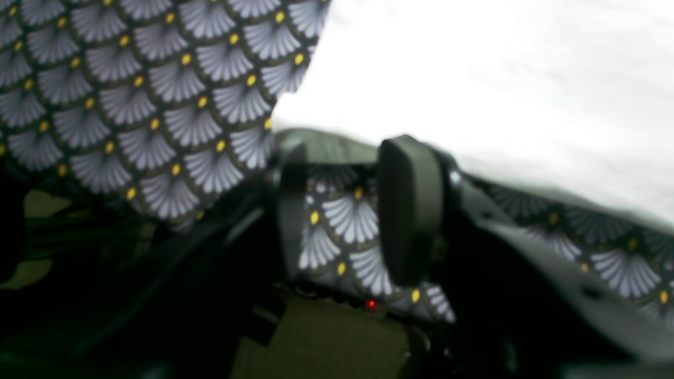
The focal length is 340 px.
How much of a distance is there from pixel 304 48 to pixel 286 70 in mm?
16

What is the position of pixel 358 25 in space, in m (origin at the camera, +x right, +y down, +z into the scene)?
(0.012, -0.091, 0.184)

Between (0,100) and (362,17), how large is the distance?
0.210 metres

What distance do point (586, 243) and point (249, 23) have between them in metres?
0.213

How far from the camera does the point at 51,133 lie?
7.47 inches

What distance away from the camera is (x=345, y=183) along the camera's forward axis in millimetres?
178

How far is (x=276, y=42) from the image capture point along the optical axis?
18.8 cm

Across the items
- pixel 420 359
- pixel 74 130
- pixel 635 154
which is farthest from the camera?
pixel 420 359

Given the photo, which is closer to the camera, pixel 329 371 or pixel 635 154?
pixel 635 154

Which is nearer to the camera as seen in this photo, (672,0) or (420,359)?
(672,0)

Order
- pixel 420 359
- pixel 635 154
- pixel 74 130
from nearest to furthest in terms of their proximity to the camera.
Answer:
pixel 635 154, pixel 74 130, pixel 420 359

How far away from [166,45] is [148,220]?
0.317ft

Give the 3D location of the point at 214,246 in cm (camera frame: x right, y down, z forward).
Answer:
(-2.7, 1.3, 7.6)

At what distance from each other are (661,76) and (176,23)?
26.5 cm

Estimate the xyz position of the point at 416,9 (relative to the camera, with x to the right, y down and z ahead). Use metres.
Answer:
(0.044, -0.099, 0.183)

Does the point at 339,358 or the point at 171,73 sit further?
the point at 339,358

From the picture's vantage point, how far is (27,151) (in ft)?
0.623

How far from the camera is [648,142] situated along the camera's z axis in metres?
0.164

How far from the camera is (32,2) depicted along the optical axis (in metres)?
0.204

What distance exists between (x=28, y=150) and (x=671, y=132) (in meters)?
0.343

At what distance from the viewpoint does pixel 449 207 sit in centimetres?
8.5

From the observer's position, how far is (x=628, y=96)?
0.168 m

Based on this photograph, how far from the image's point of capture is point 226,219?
0.269ft
